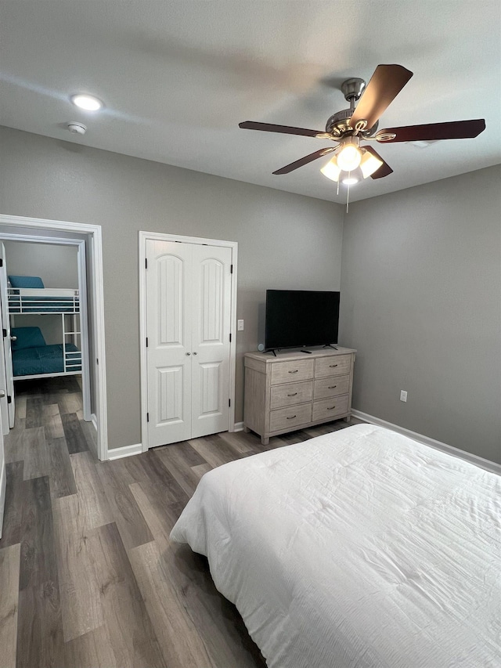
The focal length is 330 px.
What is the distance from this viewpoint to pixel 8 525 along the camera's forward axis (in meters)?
2.13

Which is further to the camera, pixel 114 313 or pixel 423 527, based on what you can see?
pixel 114 313

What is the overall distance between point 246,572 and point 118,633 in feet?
2.31

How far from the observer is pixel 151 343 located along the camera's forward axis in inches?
122

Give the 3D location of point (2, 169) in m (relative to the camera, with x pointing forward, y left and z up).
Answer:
(2.36, 1.75, 1.16)

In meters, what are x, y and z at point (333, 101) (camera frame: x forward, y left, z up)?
(1.99, -0.50, 1.38)

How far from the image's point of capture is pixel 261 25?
56.8 inches

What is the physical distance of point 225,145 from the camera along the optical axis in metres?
2.56

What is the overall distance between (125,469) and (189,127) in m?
2.71

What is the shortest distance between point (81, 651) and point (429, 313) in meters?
3.53

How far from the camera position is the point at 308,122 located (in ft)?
7.34

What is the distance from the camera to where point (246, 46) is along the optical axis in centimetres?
156

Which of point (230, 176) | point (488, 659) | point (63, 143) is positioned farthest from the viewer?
point (230, 176)

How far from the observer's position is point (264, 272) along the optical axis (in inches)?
145

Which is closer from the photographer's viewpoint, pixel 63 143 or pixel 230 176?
pixel 63 143

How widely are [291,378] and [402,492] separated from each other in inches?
76.7

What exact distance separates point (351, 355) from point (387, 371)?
43cm

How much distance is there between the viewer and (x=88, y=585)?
5.60ft

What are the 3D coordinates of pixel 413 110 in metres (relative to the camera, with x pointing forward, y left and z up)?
(2.05, -1.00, 1.37)

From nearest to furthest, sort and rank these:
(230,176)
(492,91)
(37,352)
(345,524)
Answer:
1. (345,524)
2. (492,91)
3. (230,176)
4. (37,352)

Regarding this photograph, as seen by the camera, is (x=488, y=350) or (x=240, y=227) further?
(x=240, y=227)

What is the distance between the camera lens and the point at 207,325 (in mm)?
3385

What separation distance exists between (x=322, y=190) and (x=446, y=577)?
11.4 feet
